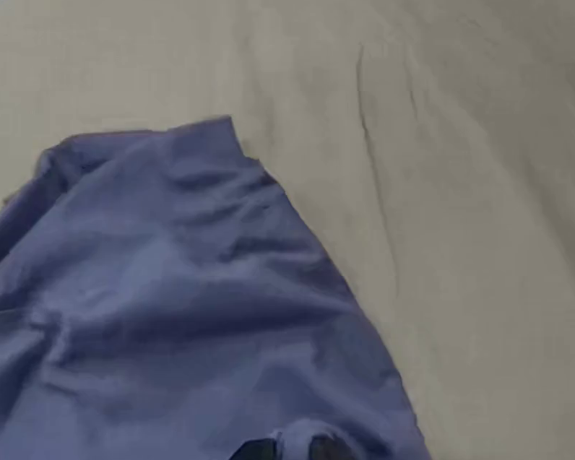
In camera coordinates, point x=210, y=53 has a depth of 276 millimeters.
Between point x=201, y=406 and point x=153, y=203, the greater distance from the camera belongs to point x=153, y=203.
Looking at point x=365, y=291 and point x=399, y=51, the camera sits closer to point x=365, y=291.
